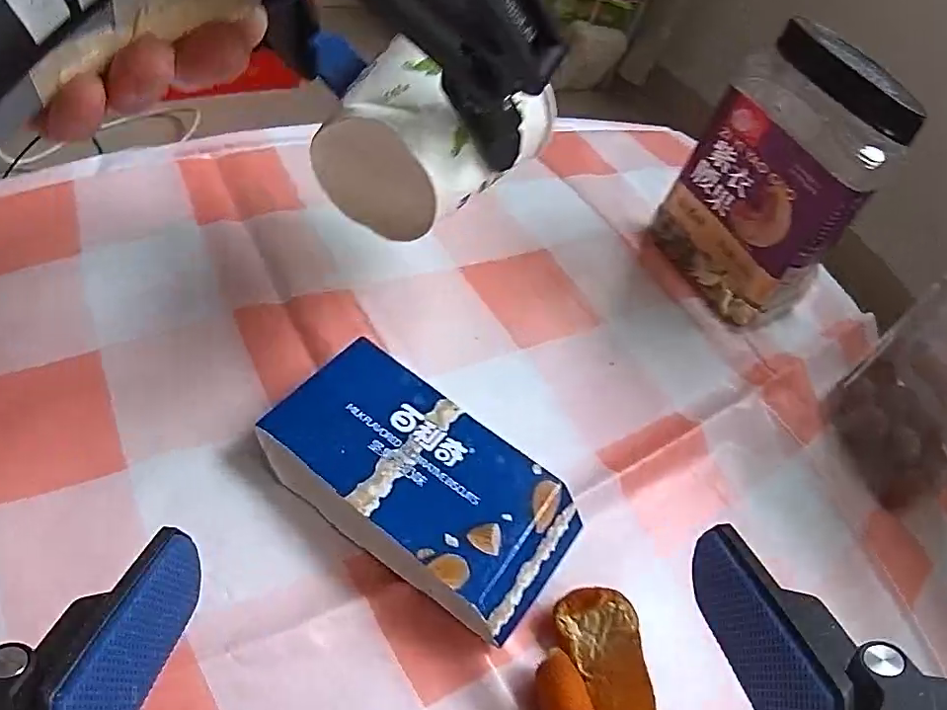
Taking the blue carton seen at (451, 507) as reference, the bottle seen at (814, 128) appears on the right side in the photo.
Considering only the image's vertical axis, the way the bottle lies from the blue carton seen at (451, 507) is up.
